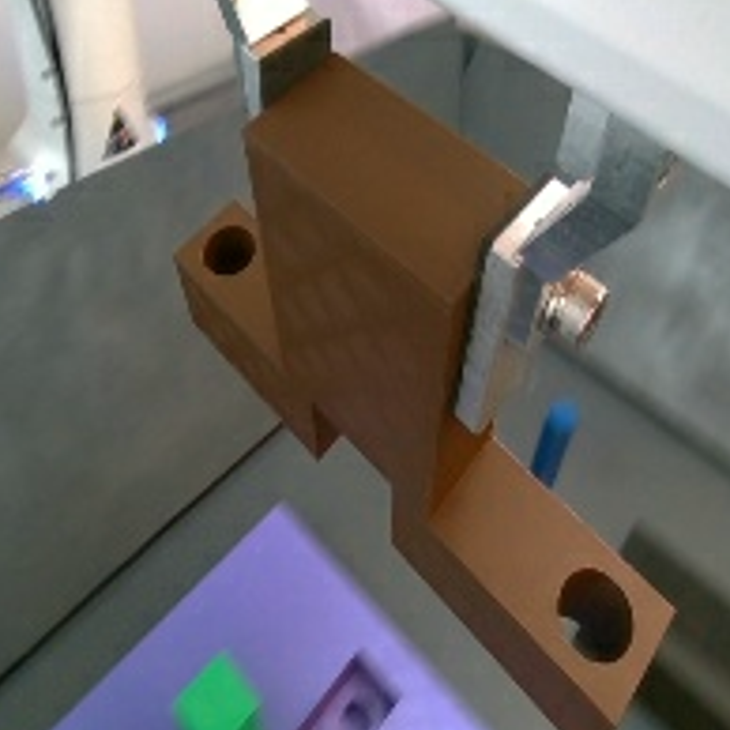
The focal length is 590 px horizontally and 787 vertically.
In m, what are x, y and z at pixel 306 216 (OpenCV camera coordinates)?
(-0.013, -0.025, 0.137)

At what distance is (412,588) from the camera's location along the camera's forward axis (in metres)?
0.45

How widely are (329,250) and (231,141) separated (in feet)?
1.36

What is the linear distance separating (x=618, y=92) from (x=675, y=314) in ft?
1.94

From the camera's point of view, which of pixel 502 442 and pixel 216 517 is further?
pixel 502 442

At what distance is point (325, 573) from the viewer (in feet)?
1.28

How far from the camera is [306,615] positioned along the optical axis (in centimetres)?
37.2

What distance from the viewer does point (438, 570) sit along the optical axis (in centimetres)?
18.2

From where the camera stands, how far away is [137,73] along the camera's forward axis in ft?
1.97

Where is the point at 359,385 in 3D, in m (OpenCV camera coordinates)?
(-0.002, 0.004, 0.158)

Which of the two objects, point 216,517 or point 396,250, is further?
point 216,517

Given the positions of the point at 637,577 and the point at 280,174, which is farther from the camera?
the point at 637,577

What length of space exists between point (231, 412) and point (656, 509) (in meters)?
0.38

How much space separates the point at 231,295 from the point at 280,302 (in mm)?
52

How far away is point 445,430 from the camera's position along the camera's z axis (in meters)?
0.15

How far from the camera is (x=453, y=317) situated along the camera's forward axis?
11.6 centimetres

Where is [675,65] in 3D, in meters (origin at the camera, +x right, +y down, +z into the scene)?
(0.032, -0.023, 0.064)

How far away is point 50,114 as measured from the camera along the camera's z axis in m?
0.57

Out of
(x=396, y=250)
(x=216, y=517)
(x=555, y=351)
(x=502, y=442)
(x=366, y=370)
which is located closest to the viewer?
(x=396, y=250)

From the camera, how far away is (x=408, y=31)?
0.67 m

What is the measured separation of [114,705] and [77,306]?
216mm

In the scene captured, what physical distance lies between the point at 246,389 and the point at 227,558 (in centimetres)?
14.6

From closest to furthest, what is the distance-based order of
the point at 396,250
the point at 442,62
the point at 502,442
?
the point at 396,250 < the point at 502,442 < the point at 442,62
